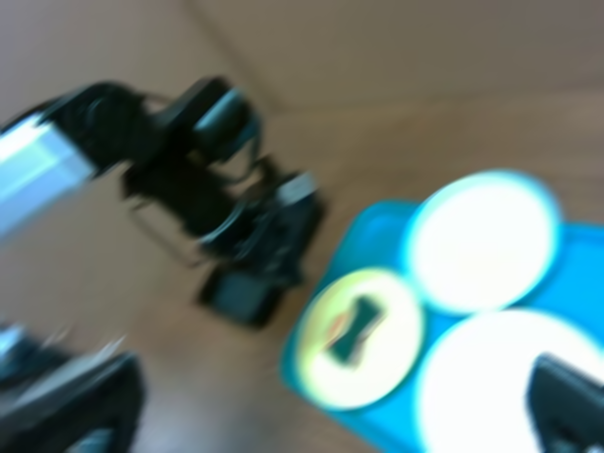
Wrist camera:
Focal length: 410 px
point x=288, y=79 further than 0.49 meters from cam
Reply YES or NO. YES.
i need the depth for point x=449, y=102 0.704 meters.
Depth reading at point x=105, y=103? 0.321 meters.
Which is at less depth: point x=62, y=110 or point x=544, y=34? Point x=62, y=110.
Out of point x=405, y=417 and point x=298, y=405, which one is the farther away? Point x=298, y=405.
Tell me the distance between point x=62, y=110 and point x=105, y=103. 0.029 meters.
